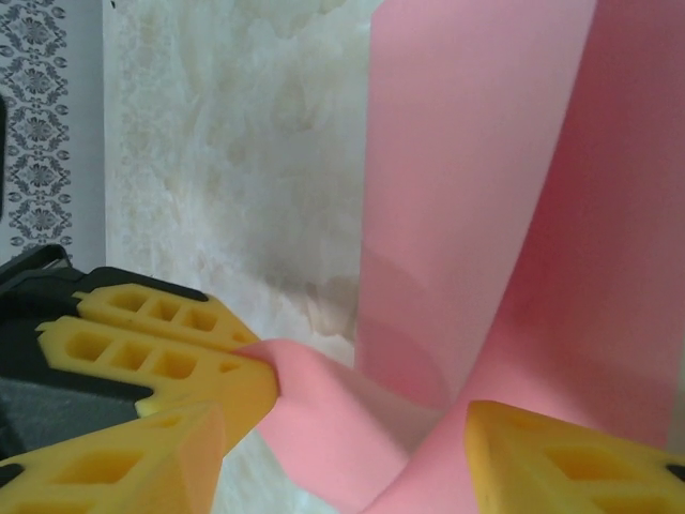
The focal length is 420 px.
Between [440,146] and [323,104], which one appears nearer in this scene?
[440,146]

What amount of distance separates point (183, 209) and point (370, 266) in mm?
204

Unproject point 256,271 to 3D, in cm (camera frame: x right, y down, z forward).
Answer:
(-4.5, 0.5, 21.8)

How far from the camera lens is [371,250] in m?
0.148

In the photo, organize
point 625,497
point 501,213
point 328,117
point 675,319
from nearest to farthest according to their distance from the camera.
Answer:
point 625,497 → point 675,319 → point 501,213 → point 328,117

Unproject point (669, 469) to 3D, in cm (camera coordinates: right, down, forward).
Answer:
(4.8, 3.1, 6.2)

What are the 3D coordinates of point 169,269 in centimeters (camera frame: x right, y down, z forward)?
(-14.0, 0.6, 33.8)

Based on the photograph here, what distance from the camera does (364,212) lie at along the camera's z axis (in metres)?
0.151

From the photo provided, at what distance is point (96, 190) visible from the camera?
1.918 feet

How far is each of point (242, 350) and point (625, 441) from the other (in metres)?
0.095

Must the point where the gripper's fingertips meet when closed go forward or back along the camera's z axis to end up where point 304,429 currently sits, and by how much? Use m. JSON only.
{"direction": "forward", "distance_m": 0.039}

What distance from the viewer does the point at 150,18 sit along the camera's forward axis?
1.150ft

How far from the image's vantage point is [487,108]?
0.363 feet

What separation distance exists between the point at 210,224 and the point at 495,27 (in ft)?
0.668

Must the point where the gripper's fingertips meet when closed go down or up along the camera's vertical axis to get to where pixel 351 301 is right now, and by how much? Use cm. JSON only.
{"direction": "up", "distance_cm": 2.0}

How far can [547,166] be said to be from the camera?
9.9 centimetres

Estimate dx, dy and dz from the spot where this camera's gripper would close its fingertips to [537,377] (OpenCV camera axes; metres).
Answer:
(0.047, -0.007, 0.010)

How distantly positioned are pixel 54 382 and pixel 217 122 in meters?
0.190

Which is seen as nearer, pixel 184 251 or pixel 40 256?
pixel 40 256

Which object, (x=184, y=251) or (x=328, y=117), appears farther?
(x=184, y=251)

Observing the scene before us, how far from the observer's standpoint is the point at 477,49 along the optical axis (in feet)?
0.367

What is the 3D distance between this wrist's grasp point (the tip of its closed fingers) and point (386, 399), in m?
0.049

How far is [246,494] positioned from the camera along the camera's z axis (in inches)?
9.51

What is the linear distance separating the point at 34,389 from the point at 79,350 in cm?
1.7

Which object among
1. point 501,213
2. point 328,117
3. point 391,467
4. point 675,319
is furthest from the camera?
point 328,117

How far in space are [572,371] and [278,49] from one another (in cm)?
17.6

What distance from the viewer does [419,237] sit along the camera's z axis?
0.431ft
